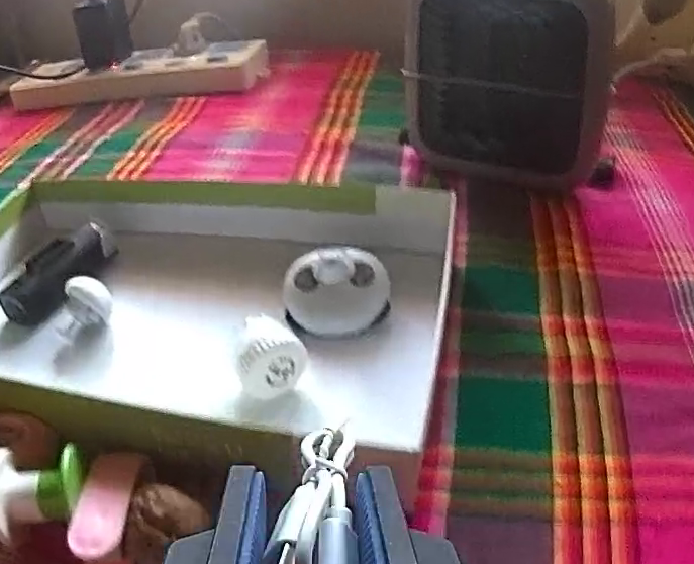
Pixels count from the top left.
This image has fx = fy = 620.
### Need depth of the spot at pixel (394, 517) from the camera. Measure in millimetres. A rough figure will do. Reply in plain English.
Along the camera's viewing axis, the spot at pixel (394, 517) is 100 millimetres out.

### Check: the spot at pixel (406, 268) nearer than 180 millimetres to camera? Reply YES or NO.
NO.

### how about the spot at pixel (597, 201), is it farther than 800 millimetres from the camera
Reply YES or NO.
NO.

### Camera-wise, the spot at pixel (478, 557) or the spot at pixel (289, 231), which is closer? Reply in plain English.
Of the spot at pixel (289, 231) and the spot at pixel (478, 557), the one nearer the lens is the spot at pixel (478, 557).

### What's the depth of the spot at pixel (306, 222) in this frame, in millimetres? A rough figure will do. Reply in plain English.
The range from the camera to the spot at pixel (306, 222) is 307 millimetres.

### Could you estimate how far the spot at pixel (507, 178) is from the camera, in millimetres? A rough figure will do. Reply in plain English.
As far as I can tell, the spot at pixel (507, 178) is 347 millimetres from the camera.

